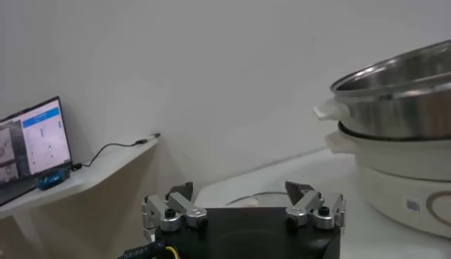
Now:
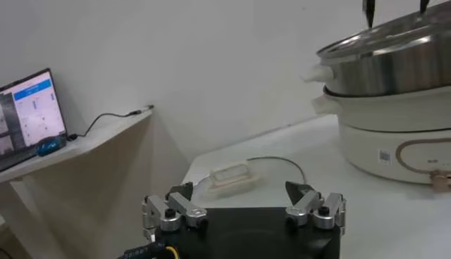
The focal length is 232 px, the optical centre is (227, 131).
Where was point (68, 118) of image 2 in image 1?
[74, 146]
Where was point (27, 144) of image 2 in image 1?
[32, 172]
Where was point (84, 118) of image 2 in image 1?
[90, 146]
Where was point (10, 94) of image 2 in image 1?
[19, 122]
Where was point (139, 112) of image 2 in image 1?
[145, 141]
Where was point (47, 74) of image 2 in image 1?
[56, 102]
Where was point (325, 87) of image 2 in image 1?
[340, 123]
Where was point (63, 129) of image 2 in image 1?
[68, 158]
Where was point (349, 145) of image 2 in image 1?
[369, 187]
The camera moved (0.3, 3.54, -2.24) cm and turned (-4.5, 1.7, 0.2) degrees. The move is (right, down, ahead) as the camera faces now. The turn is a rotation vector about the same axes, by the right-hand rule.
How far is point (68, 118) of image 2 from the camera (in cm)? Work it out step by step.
Match in image 1: (74, 146)
Lens distortion: small
Corrected for the turn = (74, 146) rotated by (4.5, -1.7, -0.2) degrees = (64, 128)
Disparity in y = 128 - 118 = 10 px
Pixels from centre = 128 - 131 = -3 px
Depth = (focal length * move down - pixels from centre * move ahead) / disparity = (232 * 3.54 - (-3) * (-2.24)) / 10 = (821.28 - 6.72) / 10 = 814.56 / 10 = 81.5 cm
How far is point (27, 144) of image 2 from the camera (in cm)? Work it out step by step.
Match in image 1: (32, 172)
Lens distortion: small
Corrected for the turn = (32, 172) rotated by (4.5, -1.7, -0.2) degrees = (22, 155)
Disparity in y = 155 - 144 = 11 px
Pixels from centre = 155 - 131 = 24 px
Depth = (focal length * move down - pixels from centre * move ahead) / disparity = (232 * 3.54 - 24 * (-2.24)) / 11 = (821.28 - (-53.76)) / 11 = 875.04 / 11 = 79.5 cm
